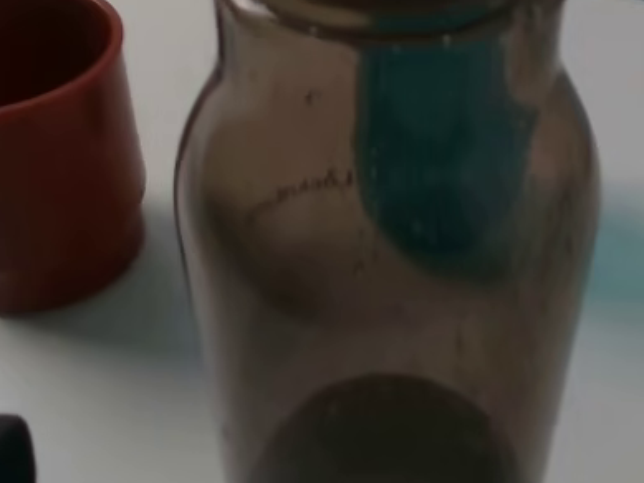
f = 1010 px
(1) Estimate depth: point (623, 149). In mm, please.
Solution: Point (623, 149) appears at a camera distance of 421 millimetres.
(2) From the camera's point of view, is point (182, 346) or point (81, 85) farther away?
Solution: Of point (81, 85) and point (182, 346), the one sitting further away is point (182, 346).
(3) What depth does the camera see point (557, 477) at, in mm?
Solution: The scene depth at point (557, 477) is 303 millimetres.
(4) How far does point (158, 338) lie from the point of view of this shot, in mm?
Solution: Along the camera's viewing axis, point (158, 338) is 345 millimetres out.
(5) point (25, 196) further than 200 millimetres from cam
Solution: Yes.
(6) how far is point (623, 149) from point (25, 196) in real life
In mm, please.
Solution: Measured point to point, point (25, 196) and point (623, 149) are 245 millimetres apart.
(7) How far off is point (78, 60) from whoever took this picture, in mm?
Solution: Measured from the camera, point (78, 60) is 349 millimetres away.
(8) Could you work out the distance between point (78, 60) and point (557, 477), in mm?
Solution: The straight-line distance between point (78, 60) and point (557, 477) is 207 millimetres.
